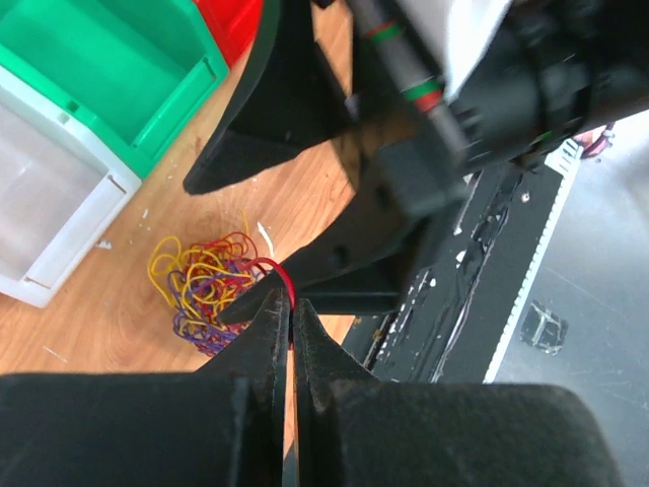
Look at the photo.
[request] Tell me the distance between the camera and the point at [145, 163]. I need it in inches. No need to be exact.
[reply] 13 in
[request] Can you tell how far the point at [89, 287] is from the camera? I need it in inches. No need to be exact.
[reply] 13 in
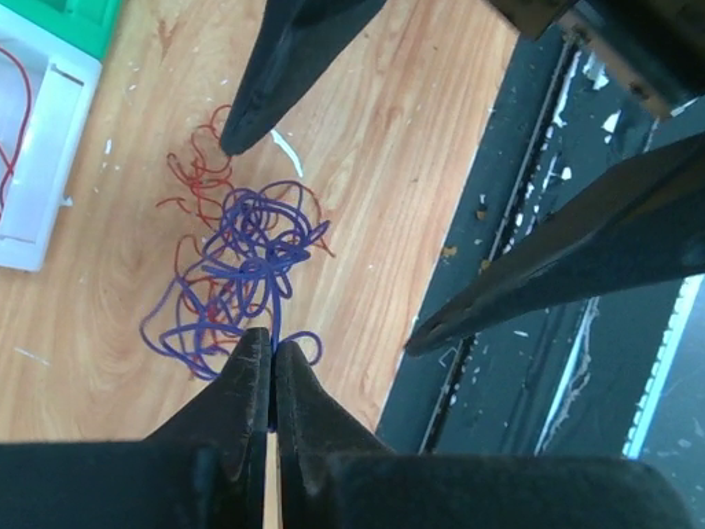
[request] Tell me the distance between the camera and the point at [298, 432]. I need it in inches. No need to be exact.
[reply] 3 in
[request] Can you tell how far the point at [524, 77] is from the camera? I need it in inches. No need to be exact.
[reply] 15 in
